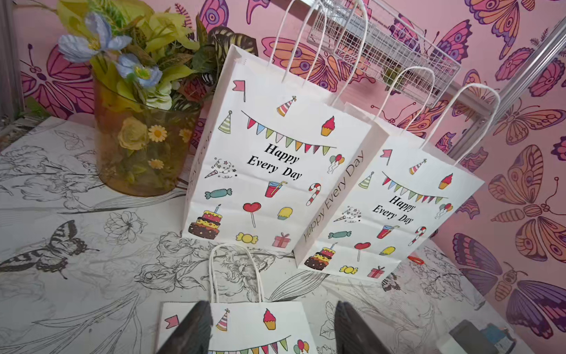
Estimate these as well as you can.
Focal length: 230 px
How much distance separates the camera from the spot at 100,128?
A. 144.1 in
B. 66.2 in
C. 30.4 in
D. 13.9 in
D
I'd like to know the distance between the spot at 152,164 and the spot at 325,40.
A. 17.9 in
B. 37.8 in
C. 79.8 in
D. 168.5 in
A
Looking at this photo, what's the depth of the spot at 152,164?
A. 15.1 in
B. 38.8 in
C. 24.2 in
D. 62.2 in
A
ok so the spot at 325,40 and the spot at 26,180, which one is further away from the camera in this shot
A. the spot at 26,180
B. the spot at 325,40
B
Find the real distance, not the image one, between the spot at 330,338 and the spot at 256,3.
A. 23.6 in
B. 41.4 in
A
